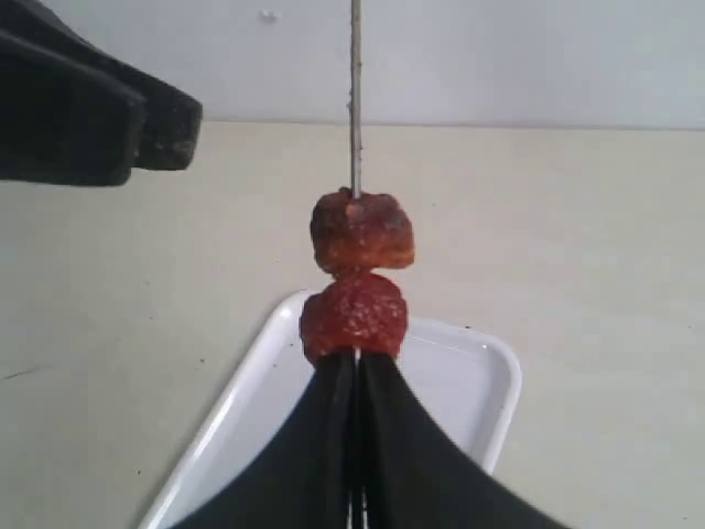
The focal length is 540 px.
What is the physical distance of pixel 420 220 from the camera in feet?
1.45

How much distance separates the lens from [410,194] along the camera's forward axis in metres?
0.46

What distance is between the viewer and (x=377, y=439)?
0.276ft

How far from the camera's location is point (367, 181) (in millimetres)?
496

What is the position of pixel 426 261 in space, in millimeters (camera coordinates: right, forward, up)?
(58, 411, -14)

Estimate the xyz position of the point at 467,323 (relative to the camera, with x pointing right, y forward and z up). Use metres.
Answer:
(0.079, 0.366, -0.054)

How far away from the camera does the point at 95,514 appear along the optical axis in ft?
1.26

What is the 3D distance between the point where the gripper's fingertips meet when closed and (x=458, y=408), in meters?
0.23

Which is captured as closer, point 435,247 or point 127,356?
point 435,247

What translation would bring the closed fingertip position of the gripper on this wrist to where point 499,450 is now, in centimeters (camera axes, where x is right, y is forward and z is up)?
(8.1, 18.4, -8.1)

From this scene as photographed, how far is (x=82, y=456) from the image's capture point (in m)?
0.42

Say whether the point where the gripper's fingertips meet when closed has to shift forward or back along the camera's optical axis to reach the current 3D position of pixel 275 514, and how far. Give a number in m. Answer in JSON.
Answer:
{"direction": "back", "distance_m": 0.057}

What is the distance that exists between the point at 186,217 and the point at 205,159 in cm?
9.1

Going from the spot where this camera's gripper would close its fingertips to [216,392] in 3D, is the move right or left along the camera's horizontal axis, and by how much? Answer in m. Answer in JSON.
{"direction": "left", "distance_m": 0.102}

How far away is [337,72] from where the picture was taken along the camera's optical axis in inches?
20.15

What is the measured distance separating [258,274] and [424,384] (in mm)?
188

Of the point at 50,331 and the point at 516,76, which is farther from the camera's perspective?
the point at 50,331

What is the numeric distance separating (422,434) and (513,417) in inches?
10.19

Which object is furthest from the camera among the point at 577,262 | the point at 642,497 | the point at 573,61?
the point at 573,61

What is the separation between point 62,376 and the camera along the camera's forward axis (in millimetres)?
485

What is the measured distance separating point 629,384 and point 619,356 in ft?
0.06

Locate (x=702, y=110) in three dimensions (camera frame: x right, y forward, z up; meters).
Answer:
(0.246, 0.383, 0.093)

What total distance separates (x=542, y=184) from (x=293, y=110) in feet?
0.95

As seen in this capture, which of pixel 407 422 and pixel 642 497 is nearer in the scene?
pixel 407 422

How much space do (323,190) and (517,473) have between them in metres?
0.30

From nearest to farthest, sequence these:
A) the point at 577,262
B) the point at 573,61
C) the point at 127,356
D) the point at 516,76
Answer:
the point at 577,262 < the point at 573,61 < the point at 516,76 < the point at 127,356

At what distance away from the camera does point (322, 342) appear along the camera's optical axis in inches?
4.46
